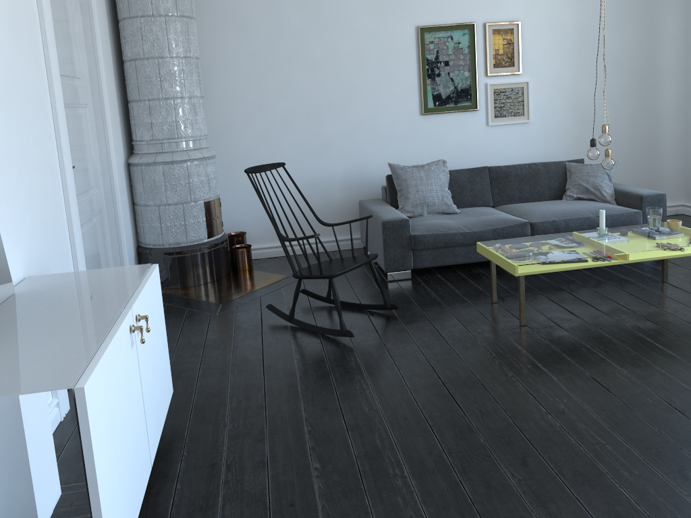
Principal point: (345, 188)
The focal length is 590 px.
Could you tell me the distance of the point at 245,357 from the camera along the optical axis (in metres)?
3.36

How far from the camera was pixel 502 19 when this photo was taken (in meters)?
5.60

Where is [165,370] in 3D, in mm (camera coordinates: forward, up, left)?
(2610, -802, 790)

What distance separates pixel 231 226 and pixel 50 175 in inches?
99.6

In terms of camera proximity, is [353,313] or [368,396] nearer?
[368,396]

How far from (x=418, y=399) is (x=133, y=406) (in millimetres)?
1327

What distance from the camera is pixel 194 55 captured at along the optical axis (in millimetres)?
4781

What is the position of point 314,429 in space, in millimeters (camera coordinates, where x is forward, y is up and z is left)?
(2563, -1044, 135)

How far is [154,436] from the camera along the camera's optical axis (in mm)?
2266

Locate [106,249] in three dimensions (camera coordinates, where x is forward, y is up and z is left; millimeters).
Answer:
(4161, -428, 1670)

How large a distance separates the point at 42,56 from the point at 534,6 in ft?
14.3

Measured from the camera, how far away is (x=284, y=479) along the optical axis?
2240 millimetres

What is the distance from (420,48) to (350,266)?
2644mm

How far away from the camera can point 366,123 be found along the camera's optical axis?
218 inches

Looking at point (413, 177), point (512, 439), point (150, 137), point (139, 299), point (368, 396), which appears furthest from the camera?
point (413, 177)

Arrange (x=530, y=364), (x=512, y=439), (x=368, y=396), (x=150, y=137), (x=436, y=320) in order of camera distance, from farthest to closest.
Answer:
1. (x=150, y=137)
2. (x=436, y=320)
3. (x=530, y=364)
4. (x=368, y=396)
5. (x=512, y=439)

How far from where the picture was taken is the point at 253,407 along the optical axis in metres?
2.79

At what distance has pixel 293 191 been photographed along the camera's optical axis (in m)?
5.51

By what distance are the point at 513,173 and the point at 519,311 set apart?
2113 mm

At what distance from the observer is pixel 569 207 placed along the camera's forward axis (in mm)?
4930

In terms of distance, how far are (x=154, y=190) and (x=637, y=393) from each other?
11.7ft

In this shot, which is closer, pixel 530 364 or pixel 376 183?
pixel 530 364

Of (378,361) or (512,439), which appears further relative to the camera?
(378,361)
